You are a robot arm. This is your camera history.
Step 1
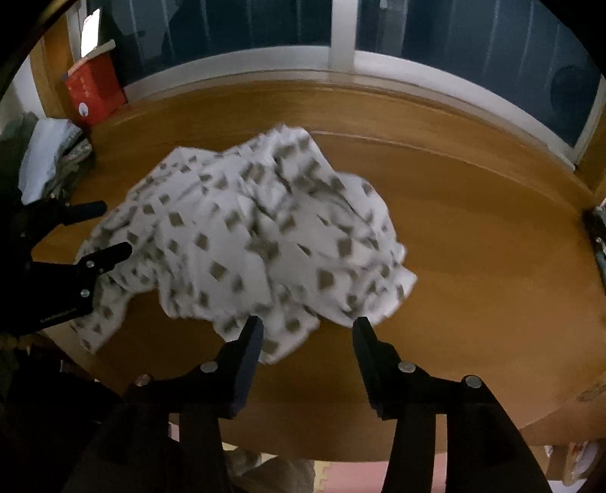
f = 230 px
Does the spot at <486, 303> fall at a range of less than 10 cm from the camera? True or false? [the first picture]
false
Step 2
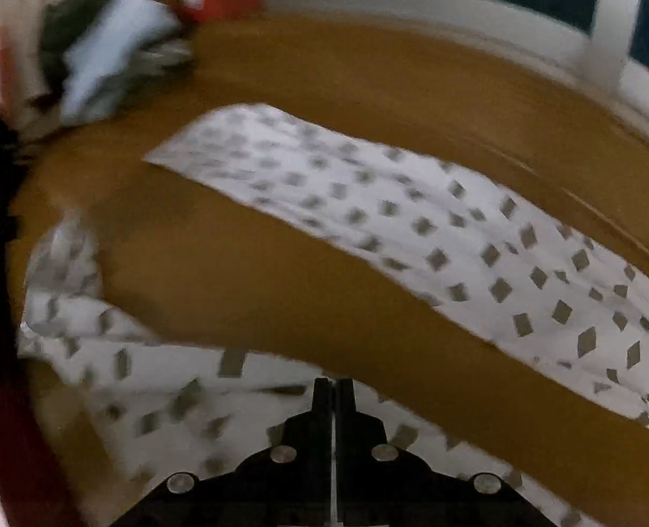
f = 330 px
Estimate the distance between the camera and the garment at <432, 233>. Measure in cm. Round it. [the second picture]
The depth is 19 cm.
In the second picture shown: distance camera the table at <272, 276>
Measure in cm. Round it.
Its depth is about 19 cm.
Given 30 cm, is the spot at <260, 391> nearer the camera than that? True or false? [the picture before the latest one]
true
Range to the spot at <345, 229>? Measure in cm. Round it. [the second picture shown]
Its depth is about 20 cm.
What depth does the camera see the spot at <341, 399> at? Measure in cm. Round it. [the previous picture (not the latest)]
17 cm or so.
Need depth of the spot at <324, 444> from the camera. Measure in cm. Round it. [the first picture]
15 cm.
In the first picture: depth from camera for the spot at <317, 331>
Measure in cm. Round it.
Approximately 20 cm.
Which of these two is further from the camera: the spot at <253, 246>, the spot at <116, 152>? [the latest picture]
The spot at <116, 152> is more distant.
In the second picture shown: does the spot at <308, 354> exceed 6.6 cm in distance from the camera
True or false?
true
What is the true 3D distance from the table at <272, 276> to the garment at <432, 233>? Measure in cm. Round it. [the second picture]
The distance is about 10 cm.
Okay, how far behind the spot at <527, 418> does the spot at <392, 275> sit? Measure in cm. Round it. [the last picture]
About 6 cm.
